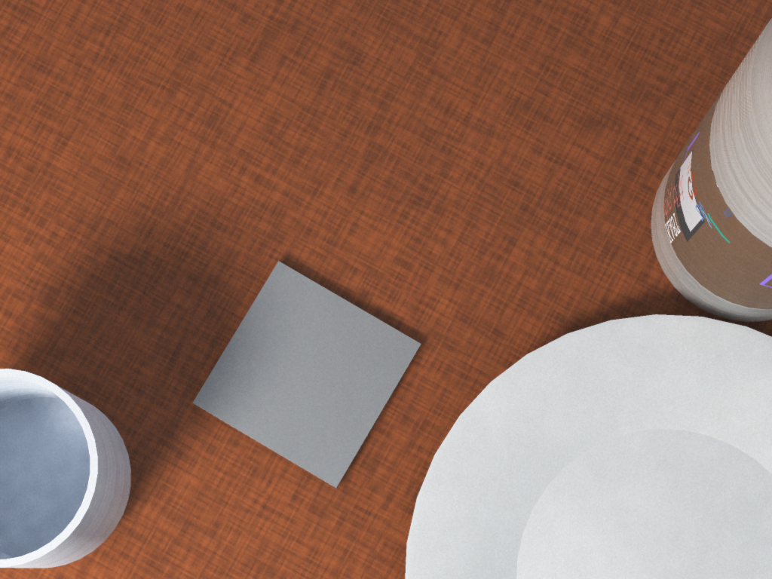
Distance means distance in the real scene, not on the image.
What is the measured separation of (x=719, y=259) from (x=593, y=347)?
0.300ft

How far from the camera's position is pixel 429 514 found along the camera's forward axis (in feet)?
2.562

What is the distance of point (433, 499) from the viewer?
0.782 metres

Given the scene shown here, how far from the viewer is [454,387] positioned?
808mm

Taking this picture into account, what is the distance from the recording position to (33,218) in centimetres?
82.1

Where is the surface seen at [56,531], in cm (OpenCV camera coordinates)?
(-14.6, 10.7, 79.5)

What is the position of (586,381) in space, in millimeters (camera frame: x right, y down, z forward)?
(89, 41, 795)

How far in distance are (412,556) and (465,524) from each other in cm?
2.8

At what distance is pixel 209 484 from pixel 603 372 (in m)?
0.182

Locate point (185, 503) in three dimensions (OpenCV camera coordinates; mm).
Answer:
(-89, 96, 801)

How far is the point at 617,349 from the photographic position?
2.605 feet

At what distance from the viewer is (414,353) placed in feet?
2.643

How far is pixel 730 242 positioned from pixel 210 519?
0.872 ft

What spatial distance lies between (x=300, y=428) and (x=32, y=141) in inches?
7.16

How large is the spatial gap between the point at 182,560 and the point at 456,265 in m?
0.180

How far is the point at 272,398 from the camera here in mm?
803

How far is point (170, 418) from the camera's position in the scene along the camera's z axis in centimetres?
80.7

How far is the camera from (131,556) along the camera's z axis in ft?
2.615
